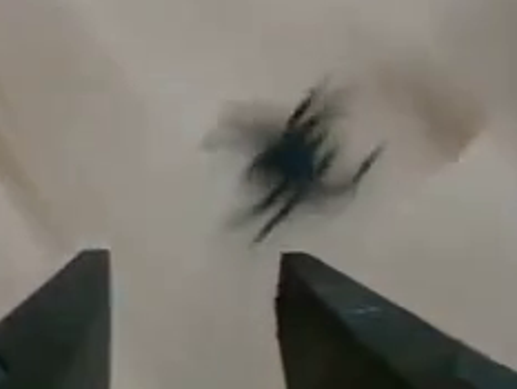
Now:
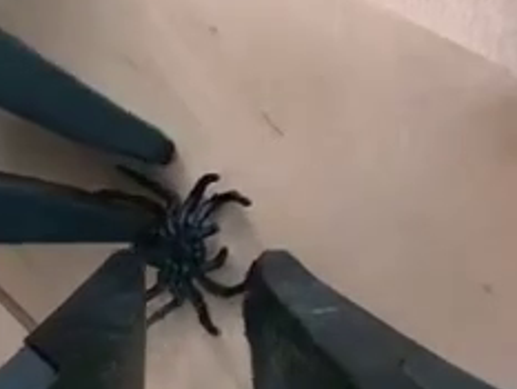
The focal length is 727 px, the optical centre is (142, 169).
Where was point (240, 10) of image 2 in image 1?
out of view
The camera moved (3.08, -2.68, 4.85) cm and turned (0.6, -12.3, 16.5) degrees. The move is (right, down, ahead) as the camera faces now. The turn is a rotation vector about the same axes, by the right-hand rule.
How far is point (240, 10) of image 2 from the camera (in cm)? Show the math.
Same point in image 1: out of view, so can't triangulate
Estimated depth ≈ 10.0 cm
